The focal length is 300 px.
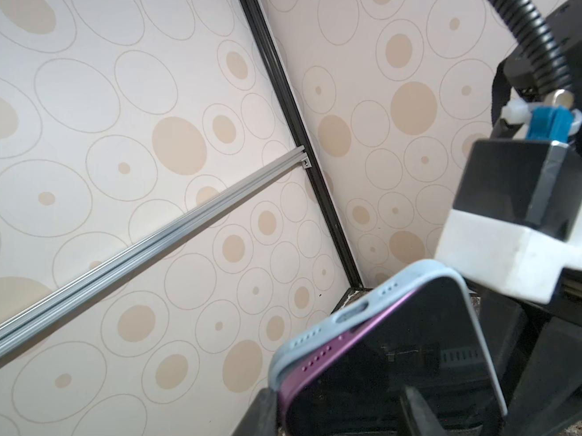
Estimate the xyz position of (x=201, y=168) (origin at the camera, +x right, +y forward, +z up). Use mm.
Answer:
(-181, 666, 95)

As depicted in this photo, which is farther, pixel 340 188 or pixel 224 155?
pixel 340 188

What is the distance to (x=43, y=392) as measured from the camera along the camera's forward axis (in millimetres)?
471

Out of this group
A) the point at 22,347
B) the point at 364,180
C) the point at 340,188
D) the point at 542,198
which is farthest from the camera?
the point at 340,188

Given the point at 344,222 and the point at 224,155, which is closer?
the point at 224,155

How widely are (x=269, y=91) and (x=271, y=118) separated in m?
0.07

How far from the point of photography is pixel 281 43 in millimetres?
788

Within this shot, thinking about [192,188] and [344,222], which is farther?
[344,222]

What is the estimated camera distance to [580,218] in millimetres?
86

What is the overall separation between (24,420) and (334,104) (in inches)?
30.48

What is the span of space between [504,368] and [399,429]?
3.59 inches

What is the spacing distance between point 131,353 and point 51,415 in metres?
0.11

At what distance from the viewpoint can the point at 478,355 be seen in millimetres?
99

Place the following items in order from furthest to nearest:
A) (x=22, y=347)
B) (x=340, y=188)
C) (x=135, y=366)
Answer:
(x=340, y=188)
(x=135, y=366)
(x=22, y=347)

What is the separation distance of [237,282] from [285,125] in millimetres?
415

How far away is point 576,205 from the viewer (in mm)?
85

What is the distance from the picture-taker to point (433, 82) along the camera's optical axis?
23.30 inches

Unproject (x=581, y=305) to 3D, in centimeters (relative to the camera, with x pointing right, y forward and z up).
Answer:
(13.5, 11.6, -3.8)

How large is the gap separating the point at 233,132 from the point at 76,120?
0.934 ft

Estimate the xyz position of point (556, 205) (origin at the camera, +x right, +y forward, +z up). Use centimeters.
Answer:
(8.1, 7.9, 0.4)

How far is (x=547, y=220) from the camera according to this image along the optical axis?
0.258ft

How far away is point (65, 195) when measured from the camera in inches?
20.19

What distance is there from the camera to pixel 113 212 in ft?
1.81
